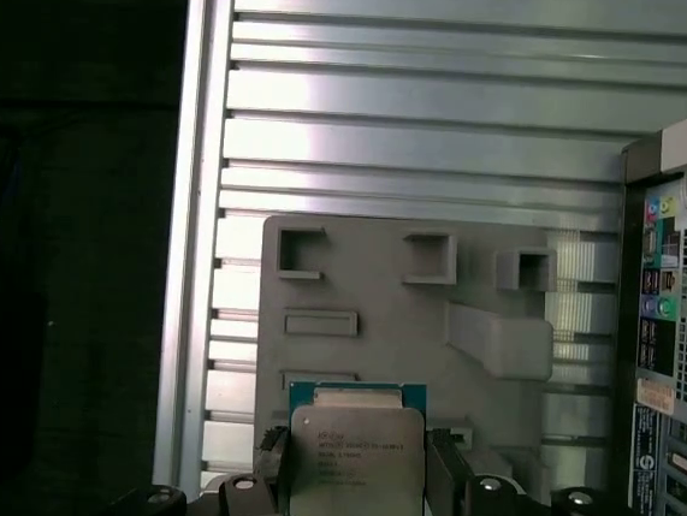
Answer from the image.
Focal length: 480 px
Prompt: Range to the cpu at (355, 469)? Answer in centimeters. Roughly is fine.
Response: 15

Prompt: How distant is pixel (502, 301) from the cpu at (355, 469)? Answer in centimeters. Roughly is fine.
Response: 25

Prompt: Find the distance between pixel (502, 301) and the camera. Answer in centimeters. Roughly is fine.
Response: 37

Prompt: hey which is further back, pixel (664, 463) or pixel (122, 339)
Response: pixel (122, 339)

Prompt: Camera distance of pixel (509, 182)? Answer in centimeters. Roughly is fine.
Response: 38

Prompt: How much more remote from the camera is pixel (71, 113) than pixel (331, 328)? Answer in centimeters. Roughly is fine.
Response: 85

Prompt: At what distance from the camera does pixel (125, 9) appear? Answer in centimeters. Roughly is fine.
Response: 121

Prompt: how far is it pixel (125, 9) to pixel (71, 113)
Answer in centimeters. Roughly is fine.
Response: 31

